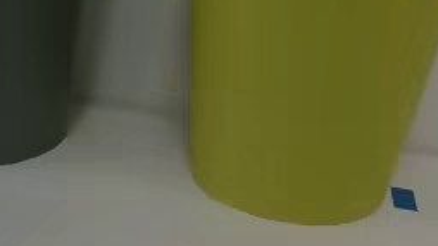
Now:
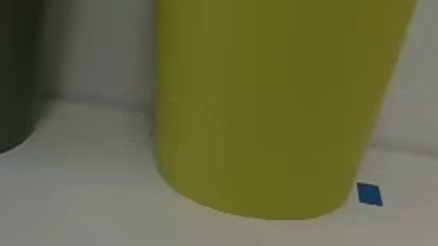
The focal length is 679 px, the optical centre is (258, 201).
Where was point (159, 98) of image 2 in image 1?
[192, 102]
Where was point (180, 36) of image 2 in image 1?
[214, 40]
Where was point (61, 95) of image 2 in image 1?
[95, 99]
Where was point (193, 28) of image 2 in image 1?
[228, 32]
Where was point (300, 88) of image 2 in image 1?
[335, 92]
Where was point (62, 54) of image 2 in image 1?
[96, 57]
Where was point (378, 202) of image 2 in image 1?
[413, 206]
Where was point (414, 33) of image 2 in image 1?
out of view
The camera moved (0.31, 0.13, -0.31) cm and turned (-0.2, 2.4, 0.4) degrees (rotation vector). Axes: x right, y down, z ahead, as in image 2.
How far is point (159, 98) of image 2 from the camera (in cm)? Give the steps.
Match in image 1: (192, 102)
Lens distortion: small
With the camera's turn undone = (192, 102) rotated by (0.2, -2.4, -0.4) degrees = (162, 100)
Disparity in x = 162 - 159 = 3 px, too small to triangulate
Depth by eye ≈ 49.6 cm
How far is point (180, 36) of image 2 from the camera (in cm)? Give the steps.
Match in image 1: (214, 40)
Lens distortion: small
With the camera's turn undone = (214, 40) rotated by (0.2, -2.4, -0.4) degrees = (184, 37)
Disparity in x = 184 - 180 = 4 px, too small to triangulate
Depth by eye ≈ 44.0 cm
